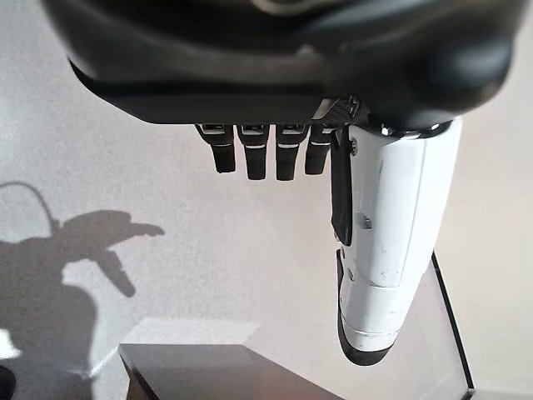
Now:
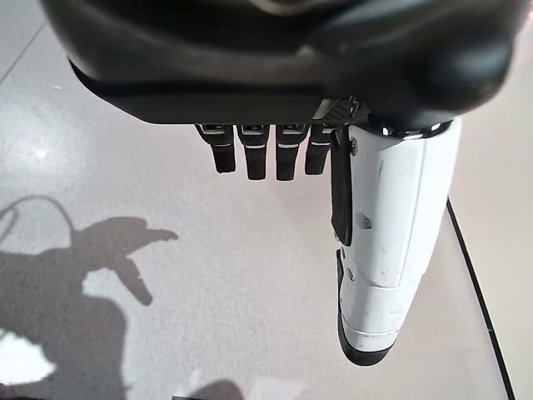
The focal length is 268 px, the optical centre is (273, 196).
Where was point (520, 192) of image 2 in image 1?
[464, 142]
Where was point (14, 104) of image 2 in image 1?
out of view
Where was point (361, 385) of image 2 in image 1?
[314, 321]
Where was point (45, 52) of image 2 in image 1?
out of view
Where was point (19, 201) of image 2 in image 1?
out of view
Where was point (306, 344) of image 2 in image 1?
[260, 289]
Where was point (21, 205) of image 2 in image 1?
out of view
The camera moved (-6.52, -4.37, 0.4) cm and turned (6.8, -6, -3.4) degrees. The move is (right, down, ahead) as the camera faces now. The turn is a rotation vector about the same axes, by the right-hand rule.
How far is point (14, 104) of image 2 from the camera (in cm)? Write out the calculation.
Match in image 1: out of view, so can't triangulate
Estimated depth ≈ 46.4 cm
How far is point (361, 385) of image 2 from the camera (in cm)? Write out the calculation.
Match in image 1: (314, 321)
Lens distortion: small
Corrected for the turn = (314, 321) rotated by (-6.8, 6, 3.4) degrees = (338, 369)
Disparity in x = 338 - 361 = -23 px
Pixels from centre = 338 - 273 = 65 px
Depth = (focal length · move right - pixels from centre · move ahead) / disparity = (268 · (-6.52) - 65 · 0.4) / (-23) = (-1747.36 - 26) / (-23) = -1773.36 / (-23) = 77.1 cm
